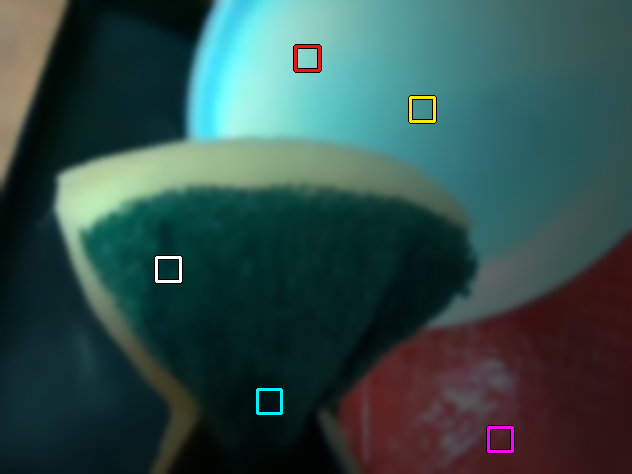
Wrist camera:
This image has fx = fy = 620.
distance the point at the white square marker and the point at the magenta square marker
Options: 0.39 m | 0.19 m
0.39 m
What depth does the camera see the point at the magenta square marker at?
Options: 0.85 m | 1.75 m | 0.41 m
0.41 m
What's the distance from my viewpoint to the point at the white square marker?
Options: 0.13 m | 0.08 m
0.08 m
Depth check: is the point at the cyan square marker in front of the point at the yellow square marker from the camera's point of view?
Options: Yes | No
Yes
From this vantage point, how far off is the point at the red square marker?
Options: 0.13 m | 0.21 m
0.21 m
